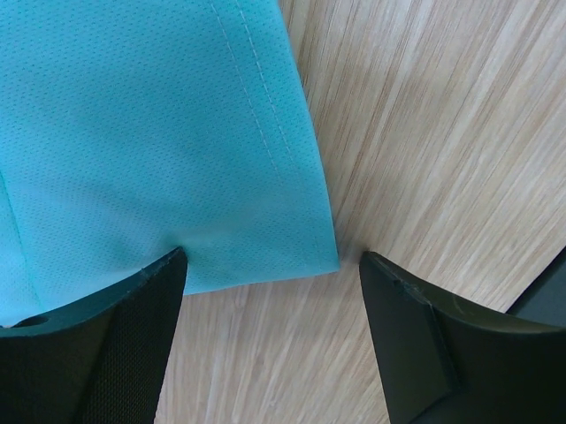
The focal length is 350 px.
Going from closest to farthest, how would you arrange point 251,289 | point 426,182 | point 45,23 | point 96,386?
point 96,386
point 45,23
point 426,182
point 251,289

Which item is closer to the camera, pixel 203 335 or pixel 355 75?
pixel 355 75

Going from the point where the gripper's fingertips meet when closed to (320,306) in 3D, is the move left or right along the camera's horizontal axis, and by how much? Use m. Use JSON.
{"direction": "right", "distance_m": 0.021}

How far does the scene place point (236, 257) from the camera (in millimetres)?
147

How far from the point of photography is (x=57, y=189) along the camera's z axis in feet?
0.414

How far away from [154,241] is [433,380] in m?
0.110

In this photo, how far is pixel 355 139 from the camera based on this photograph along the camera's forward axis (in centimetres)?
11.9

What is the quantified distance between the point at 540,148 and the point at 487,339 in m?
0.092

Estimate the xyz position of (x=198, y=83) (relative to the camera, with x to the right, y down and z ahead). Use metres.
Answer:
(-0.026, -0.040, 0.107)

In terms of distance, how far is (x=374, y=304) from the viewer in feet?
0.424

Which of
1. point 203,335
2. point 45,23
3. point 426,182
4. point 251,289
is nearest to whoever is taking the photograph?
point 45,23

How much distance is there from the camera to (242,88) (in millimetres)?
108

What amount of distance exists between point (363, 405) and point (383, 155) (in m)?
0.180

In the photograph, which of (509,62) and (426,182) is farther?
(426,182)

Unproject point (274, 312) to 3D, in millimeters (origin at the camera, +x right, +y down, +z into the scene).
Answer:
(-5, 49, 173)

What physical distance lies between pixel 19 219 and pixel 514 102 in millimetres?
182

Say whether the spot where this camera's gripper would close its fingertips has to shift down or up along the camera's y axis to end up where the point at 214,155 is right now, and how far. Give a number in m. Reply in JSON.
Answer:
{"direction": "up", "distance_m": 0.039}

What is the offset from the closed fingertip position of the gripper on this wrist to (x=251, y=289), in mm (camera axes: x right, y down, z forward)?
(-12, 17, 14)

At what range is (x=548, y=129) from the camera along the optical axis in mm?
116

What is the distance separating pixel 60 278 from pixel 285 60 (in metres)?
0.129

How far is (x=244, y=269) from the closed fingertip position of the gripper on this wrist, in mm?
15

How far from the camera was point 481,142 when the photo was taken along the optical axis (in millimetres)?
119

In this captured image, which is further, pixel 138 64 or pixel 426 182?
pixel 426 182

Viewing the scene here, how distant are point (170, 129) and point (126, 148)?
0.017 meters

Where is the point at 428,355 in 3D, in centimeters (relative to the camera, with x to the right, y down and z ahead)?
(3.5, 3.5, 8.4)

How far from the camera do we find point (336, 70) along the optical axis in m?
0.106

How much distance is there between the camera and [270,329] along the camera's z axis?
180 millimetres
